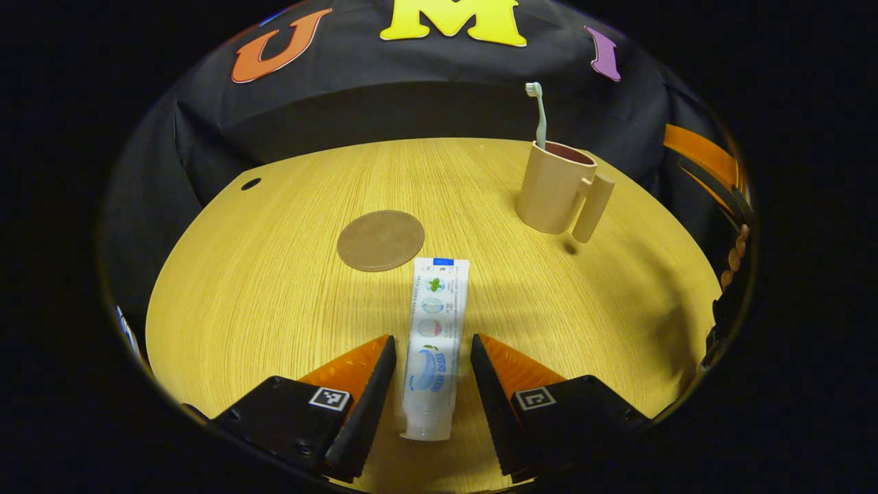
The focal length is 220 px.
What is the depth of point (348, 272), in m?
0.195
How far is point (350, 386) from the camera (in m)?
0.080
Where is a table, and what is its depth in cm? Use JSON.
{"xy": [274, 302], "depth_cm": 16.5}
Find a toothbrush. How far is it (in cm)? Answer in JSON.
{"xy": [542, 134], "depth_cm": 17.7}
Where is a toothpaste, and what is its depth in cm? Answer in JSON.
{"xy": [435, 343], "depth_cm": 13.2}
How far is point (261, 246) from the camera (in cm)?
21.5
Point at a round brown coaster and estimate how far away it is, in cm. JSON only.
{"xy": [381, 240], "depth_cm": 22.4}
